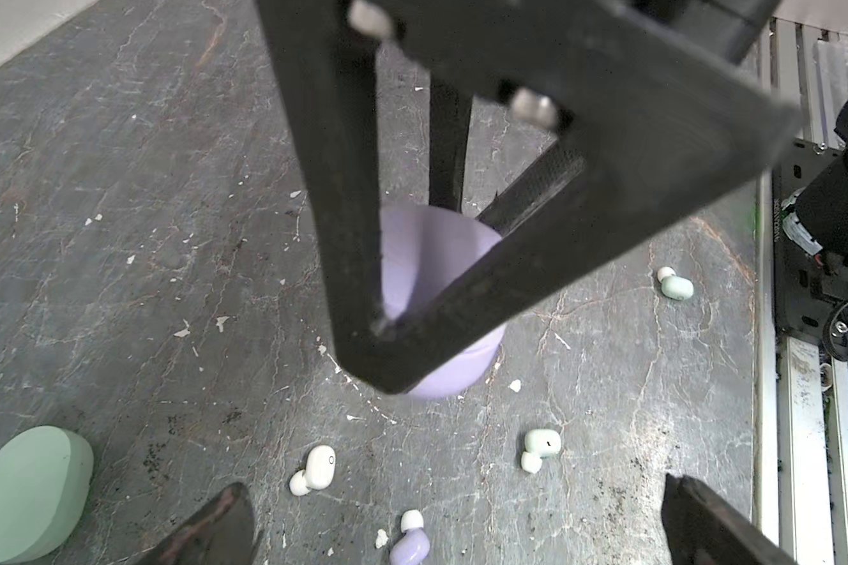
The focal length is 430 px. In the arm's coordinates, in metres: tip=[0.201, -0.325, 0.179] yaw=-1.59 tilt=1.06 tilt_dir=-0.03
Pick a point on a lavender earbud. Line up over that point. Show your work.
Lavender earbud: pixel (410, 548)
Where the gripper would land: (456, 553)
Offset right in the image ~ -0.024 m
Offset up in the image ~ 0.002 m
Image right, in the arm's axes = (cos(yaw), sin(yaw)) = (cos(-1.59), sin(-1.59)) = (-0.019, -1.000)
Image up, in the arm's axes = (-sin(yaw), cos(yaw)) = (1.000, -0.019)
Move = offset right * image right + offset up * image up = -0.024 * (-0.019, -1.000) + 0.002 * (1.000, -0.019) = (0.002, 0.024) m
Target = tip + move = (0.201, -0.325) + (0.002, 0.024) = (0.203, -0.301) m
Distance to move = sqrt(0.002**2 + 0.024**2) = 0.024 m
Lined up before the move (within 0.02 m)? 0.024 >= 0.02, so no
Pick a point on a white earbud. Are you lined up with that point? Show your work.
White earbud: pixel (316, 468)
Where the gripper would land: (456, 553)
Offset right in the image ~ -0.078 m
Offset up in the image ~ 0.038 m
Image right, in the arm's axes = (cos(yaw), sin(yaw)) = (cos(-1.59), sin(-1.59)) = (-0.019, -1.000)
Image up, in the arm's axes = (-sin(yaw), cos(yaw)) = (1.000, -0.019)
Move = offset right * image right + offset up * image up = -0.078 * (-0.019, -1.000) + 0.038 * (1.000, -0.019) = (0.039, 0.077) m
Target = tip + move = (0.201, -0.325) + (0.039, 0.077) = (0.240, -0.248) m
Distance to move = sqrt(0.039**2 + 0.077**2) = 0.086 m
Lined up (within 0.02 m)? 0.086 >= 0.02, so no
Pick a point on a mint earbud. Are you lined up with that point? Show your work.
Mint earbud: pixel (541, 443)
Where the gripper would land: (456, 553)
Offset right in the image ~ 0.050 m
Offset up in the image ~ 0.050 m
Image right, in the arm's axes = (cos(yaw), sin(yaw)) = (cos(-1.59), sin(-1.59)) = (-0.019, -1.000)
Image up, in the arm's axes = (-sin(yaw), cos(yaw)) = (1.000, -0.019)
Move = offset right * image right + offset up * image up = 0.050 * (-0.019, -1.000) + 0.050 * (1.000, -0.019) = (0.049, -0.051) m
Target = tip + move = (0.201, -0.325) + (0.049, -0.051) = (0.250, -0.376) m
Distance to move = sqrt(0.049**2 + (-0.051)**2) = 0.071 m
Lined up (within 0.02 m)? 0.071 >= 0.02, so no
